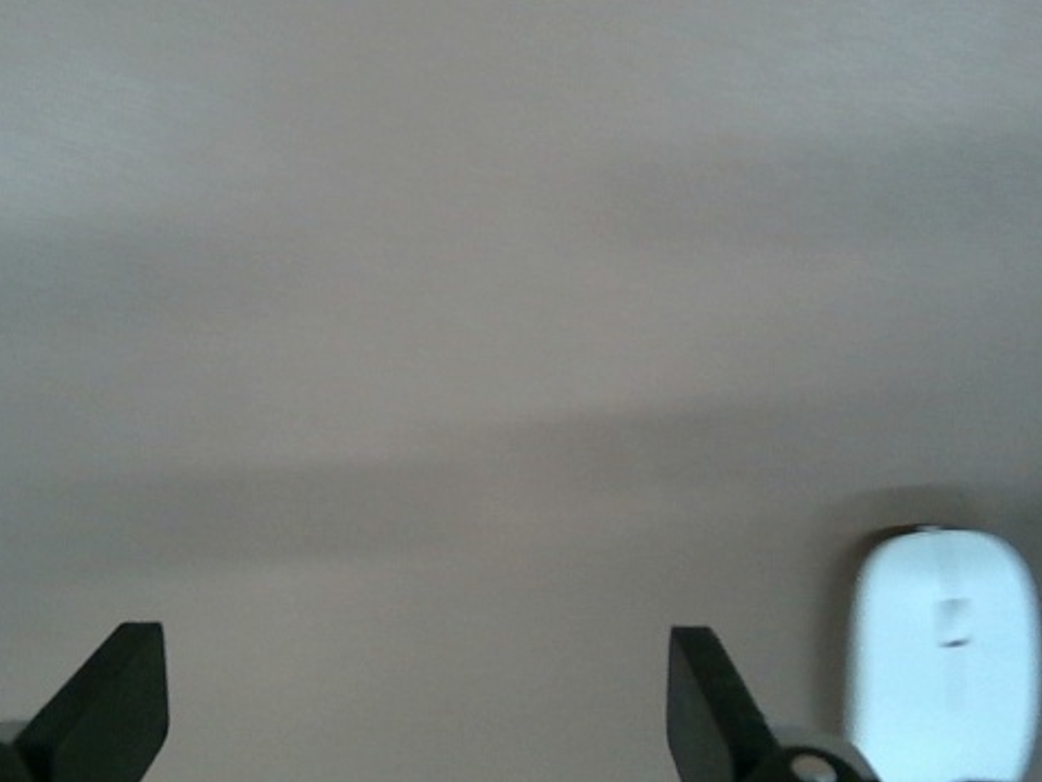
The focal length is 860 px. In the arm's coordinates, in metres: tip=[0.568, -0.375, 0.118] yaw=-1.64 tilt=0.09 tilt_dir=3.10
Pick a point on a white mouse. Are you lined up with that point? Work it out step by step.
White mouse: at (945, 643)
Where the gripper would land: (438, 467)
Gap right in the picture ≈ 0.164 m
Gap up in the picture ≈ -0.056 m
Picture right, in the arm's axes = (cos(yaw), sin(yaw)) = (cos(-1.64), sin(-1.64)) = (-0.069, -0.998)
Picture up, in the arm's axes = (-sin(yaw), cos(yaw)) = (0.998, -0.069)
Move = gap right × picture right + gap up × picture up = 0.164 × (-0.069, -0.998) + (-0.056) × (0.998, -0.069) = (-0.067, -0.160) m
Goal = tip + move = (0.568, -0.375) + (-0.067, -0.160) = (0.501, -0.535) m
Length of the move = √((-0.067)² + (-0.160)²) = 0.173 m
Lined up (within 0.02 m)? 0.173 ≥ 0.02, so no
